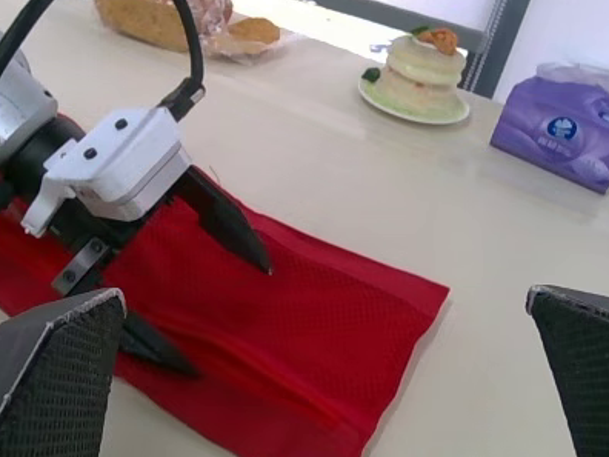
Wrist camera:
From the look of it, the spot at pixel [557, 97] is 0.56 m from the camera.
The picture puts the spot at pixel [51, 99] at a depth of 0.29 m.
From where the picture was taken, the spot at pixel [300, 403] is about 0.29 m away.
